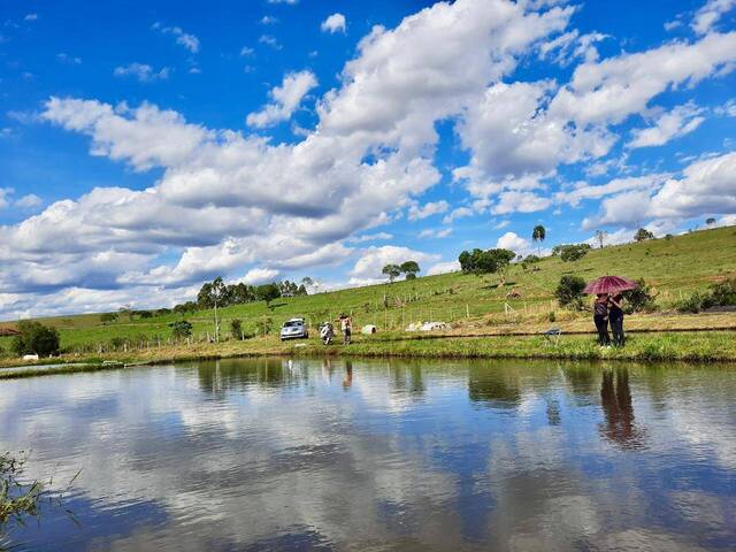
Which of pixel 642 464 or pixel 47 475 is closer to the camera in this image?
pixel 642 464

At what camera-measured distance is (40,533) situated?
7.90 m

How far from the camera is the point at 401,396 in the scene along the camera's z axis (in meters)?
17.4

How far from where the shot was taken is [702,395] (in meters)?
13.8

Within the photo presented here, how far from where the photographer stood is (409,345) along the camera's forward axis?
32.8 metres

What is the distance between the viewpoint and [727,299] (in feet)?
115

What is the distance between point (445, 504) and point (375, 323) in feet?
166

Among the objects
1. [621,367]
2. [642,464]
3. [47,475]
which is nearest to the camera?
[642,464]

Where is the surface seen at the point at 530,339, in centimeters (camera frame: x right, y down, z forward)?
(844, 331, 2875)

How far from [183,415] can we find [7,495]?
871 centimetres

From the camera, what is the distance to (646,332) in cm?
2905

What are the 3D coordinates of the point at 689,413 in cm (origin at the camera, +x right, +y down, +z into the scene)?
(694, 297, 1197)

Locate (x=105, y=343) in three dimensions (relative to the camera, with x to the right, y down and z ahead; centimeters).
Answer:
(-2986, 764, 6297)

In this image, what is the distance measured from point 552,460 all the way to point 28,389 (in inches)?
1127

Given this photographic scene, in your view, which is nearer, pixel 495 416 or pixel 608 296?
pixel 495 416

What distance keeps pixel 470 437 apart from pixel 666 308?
31180 mm

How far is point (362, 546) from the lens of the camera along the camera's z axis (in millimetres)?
6590

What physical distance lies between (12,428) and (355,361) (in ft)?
58.1

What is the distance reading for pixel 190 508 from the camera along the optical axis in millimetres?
8273

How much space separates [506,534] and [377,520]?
1.69m

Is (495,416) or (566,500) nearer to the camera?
(566,500)

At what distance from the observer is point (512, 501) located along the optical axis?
763 cm

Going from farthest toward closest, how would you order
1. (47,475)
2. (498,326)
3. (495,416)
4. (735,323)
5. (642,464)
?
(498,326) > (735,323) > (495,416) > (47,475) > (642,464)
